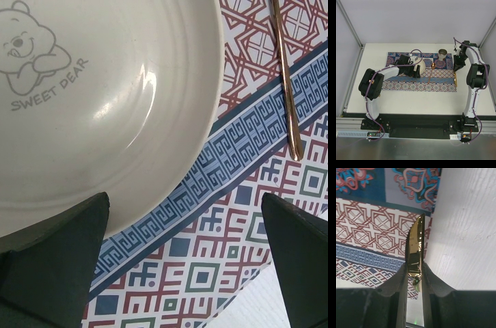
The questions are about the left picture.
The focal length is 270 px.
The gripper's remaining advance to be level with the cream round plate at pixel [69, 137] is 28 mm.
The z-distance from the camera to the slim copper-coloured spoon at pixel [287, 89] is 204 mm.
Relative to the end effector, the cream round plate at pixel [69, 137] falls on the left.
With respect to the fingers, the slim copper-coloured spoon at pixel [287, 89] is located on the right.
